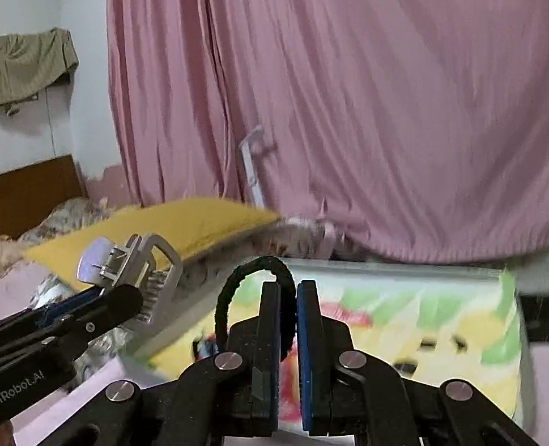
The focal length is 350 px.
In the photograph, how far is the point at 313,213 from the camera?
1.479m

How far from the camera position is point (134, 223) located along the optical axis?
31.80 inches

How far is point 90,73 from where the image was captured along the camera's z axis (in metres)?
2.065

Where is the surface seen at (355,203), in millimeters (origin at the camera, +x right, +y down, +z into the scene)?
(337, -81, 1424)

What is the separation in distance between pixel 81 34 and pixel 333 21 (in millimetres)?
1960

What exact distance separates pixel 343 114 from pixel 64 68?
2.163 metres

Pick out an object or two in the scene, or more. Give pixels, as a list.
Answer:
- black braided hair tie (246,270)

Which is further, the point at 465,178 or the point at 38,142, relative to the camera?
the point at 38,142

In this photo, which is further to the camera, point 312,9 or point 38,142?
point 38,142

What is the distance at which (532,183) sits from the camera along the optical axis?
1.001 m

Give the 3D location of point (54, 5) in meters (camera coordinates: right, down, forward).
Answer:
(-1.818, -1.726, 1.997)

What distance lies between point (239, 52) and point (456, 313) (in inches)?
56.82

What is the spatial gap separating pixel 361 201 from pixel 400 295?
1052 mm

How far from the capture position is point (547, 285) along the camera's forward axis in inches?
43.04

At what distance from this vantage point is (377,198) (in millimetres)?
1367

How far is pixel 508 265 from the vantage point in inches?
45.70

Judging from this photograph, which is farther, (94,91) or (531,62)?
(94,91)

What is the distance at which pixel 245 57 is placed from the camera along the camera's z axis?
1.432m
